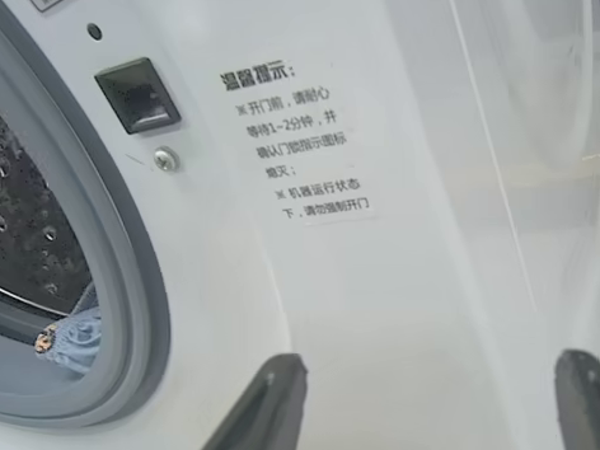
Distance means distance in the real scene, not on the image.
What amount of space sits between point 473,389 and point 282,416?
14.6cm

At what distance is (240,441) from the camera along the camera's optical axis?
87mm

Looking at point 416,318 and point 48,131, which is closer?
point 416,318

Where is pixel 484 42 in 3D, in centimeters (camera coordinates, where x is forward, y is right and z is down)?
(21.8, 6.4, -6.4)

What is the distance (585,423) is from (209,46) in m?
0.14

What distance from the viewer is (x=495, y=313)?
20.7 centimetres

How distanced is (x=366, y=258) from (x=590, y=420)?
0.13 metres

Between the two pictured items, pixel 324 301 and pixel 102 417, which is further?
pixel 102 417

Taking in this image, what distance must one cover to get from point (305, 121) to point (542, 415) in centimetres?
15.1

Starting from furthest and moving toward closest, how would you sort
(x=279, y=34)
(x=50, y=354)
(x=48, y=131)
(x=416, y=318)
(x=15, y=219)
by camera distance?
(x=15, y=219) > (x=50, y=354) > (x=48, y=131) > (x=416, y=318) > (x=279, y=34)

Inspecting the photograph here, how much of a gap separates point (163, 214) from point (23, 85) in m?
0.06

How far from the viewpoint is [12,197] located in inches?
23.73

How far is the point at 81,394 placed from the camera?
0.39 m

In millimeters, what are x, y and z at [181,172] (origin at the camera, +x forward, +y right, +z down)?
(242, -42, -18)

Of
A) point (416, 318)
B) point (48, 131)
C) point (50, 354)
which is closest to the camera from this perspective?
point (416, 318)

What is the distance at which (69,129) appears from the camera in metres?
0.25

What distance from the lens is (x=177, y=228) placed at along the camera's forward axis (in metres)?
0.26

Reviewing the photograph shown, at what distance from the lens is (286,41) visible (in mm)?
171

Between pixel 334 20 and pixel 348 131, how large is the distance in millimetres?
29

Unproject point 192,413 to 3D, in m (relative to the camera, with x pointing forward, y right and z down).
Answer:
(0.346, -0.057, 0.102)

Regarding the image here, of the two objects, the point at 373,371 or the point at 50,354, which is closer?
the point at 373,371

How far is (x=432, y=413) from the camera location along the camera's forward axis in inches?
9.23

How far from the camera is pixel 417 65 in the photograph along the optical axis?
171 millimetres
